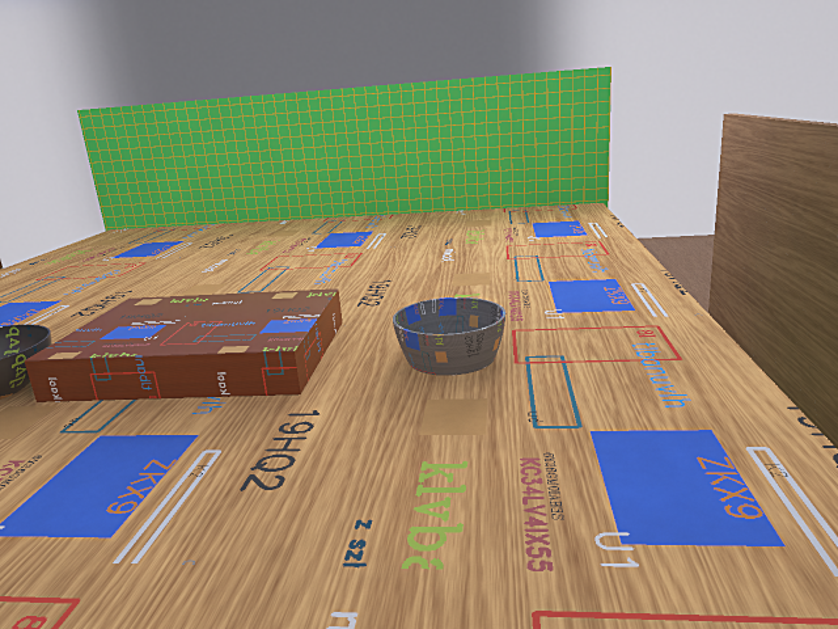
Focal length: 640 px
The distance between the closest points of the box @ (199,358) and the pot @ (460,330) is 3.1 inches.
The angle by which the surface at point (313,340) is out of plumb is 0°.
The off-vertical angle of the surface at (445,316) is 14°.
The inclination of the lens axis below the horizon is 19°.
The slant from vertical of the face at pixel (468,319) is 15°.
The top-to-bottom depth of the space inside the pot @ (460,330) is 1.5 inches.
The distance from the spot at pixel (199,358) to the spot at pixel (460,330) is 10.1 inches.
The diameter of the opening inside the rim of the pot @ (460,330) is 4.1 inches.
